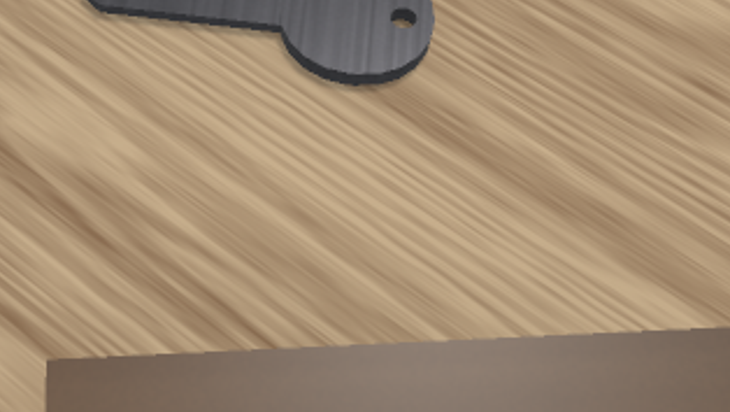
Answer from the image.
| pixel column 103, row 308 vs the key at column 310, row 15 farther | the key at column 310, row 15 |
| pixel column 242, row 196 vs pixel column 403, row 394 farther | pixel column 242, row 196 |
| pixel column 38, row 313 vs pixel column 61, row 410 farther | pixel column 38, row 313 |
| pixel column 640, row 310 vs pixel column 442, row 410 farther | pixel column 640, row 310 |
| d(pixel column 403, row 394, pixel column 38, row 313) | 5.4 cm |
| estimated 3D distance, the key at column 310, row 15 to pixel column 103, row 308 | 5.6 cm |
